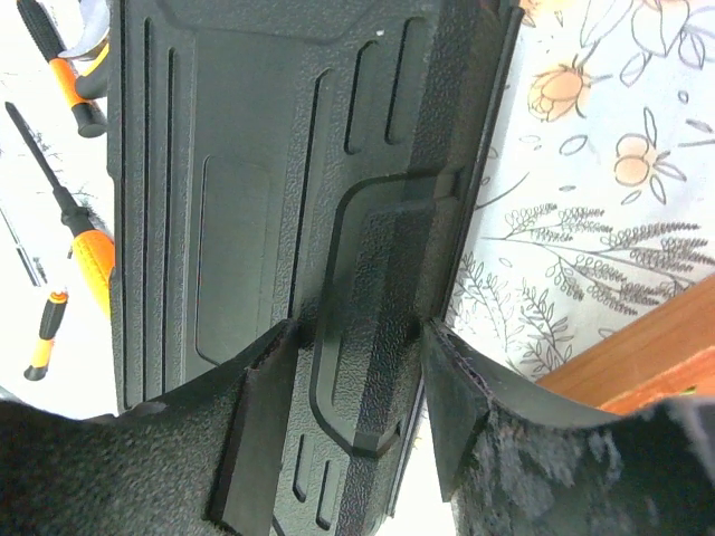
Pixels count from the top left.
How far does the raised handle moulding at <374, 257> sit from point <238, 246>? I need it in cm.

approx. 5.3 cm

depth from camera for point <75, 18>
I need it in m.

approx. 0.259 m

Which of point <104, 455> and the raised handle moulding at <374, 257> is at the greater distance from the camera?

the raised handle moulding at <374, 257>

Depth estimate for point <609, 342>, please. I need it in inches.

approx. 6.4 in

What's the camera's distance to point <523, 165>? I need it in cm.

approx. 16.6 cm

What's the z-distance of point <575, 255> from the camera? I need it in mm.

approx. 165 mm

